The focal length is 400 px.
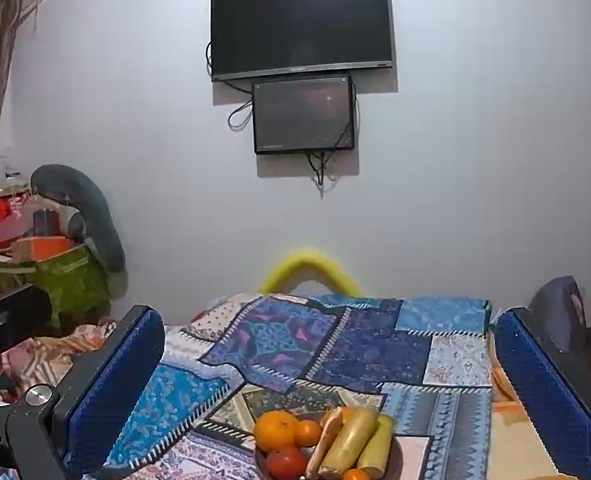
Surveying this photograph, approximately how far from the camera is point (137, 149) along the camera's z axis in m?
1.687

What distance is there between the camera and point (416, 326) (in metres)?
0.789

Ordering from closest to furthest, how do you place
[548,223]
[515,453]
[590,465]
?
[590,465] → [515,453] → [548,223]

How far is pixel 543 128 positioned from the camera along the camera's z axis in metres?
1.355

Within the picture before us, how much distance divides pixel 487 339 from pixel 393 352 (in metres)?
0.195

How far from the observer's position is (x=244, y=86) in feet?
5.064

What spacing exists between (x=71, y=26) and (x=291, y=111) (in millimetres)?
1335

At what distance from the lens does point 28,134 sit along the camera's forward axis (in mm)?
1786

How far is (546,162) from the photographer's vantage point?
1.386 meters

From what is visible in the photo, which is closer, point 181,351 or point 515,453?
point 515,453

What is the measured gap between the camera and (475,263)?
1.539m

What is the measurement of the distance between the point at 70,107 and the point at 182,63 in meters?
0.676

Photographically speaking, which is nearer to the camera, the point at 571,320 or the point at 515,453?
the point at 515,453

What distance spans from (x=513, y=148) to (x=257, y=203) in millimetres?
1086

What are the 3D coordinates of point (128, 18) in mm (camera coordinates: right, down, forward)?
(-823, -1027, 1562)

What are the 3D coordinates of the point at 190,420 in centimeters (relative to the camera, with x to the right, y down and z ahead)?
(-16.5, 28.0, 55.5)

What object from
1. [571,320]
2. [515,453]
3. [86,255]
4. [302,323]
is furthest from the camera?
[86,255]

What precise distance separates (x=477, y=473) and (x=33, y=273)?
5.445 ft

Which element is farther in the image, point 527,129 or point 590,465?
point 527,129

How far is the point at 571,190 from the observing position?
1389 mm

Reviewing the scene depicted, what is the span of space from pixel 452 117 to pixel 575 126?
57.5 centimetres

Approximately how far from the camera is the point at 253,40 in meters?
1.423

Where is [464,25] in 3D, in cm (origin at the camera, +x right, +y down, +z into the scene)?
(67.4, -85.6, 132.2)
